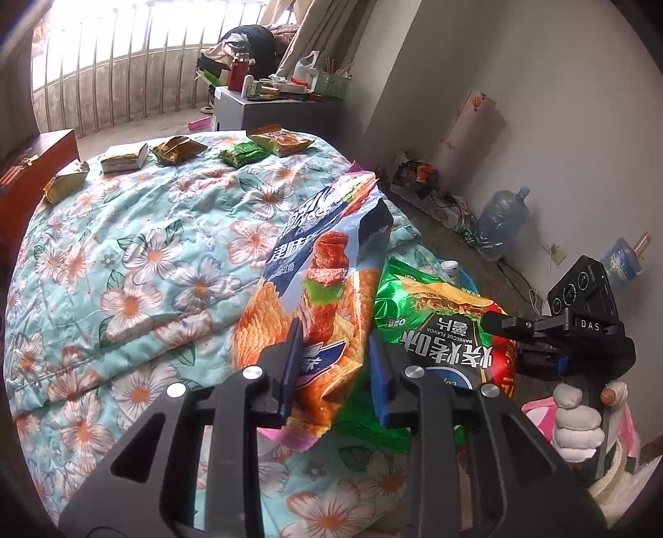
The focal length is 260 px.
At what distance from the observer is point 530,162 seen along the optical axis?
1.104 metres

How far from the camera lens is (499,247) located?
1.280m

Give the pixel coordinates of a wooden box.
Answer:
[37,165]

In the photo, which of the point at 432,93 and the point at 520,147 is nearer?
the point at 520,147

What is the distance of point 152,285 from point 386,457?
256 millimetres

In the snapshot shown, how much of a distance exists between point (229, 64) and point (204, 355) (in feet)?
5.270

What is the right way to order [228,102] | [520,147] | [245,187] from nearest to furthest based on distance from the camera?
[245,187] → [228,102] → [520,147]

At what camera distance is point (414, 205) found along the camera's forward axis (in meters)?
1.400

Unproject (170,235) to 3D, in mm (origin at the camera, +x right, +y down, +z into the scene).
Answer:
(-173, -29, 231)

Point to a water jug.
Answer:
[502,219]

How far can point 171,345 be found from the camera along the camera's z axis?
0.171 meters

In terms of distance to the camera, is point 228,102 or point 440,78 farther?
point 440,78

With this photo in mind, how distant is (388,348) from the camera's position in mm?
94

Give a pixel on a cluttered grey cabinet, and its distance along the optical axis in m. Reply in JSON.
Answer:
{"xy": [265, 111], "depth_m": 0.880}

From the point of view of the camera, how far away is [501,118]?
3.676 feet

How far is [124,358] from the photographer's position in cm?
14.7

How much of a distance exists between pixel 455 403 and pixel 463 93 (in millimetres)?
1809

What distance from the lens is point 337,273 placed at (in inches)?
5.01

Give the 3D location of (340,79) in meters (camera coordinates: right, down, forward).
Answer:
(0.036, -0.926, 1.040)

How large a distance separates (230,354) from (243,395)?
0.477ft

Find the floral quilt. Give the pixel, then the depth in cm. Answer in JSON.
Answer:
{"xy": [137, 257], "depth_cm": 20.0}
